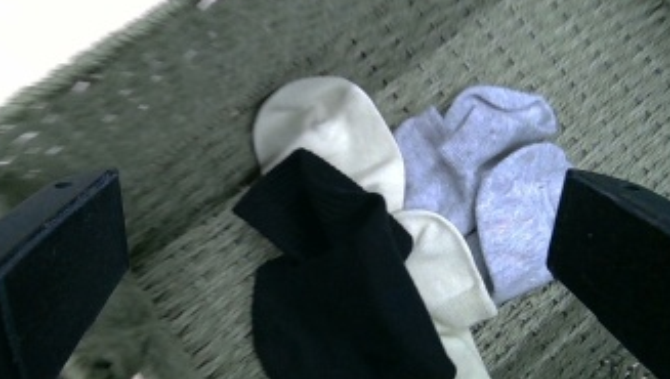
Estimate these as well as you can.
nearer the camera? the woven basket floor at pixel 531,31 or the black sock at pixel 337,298 The black sock
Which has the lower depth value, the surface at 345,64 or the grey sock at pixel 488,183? The grey sock at pixel 488,183
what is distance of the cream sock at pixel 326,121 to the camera 0.255 meters
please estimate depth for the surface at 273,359 0.235 meters
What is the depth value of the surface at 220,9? 0.163 meters
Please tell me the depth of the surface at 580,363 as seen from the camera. 0.263 meters
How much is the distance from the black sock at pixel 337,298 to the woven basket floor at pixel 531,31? 0.213 meters
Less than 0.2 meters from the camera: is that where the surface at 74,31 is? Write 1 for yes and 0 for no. 0
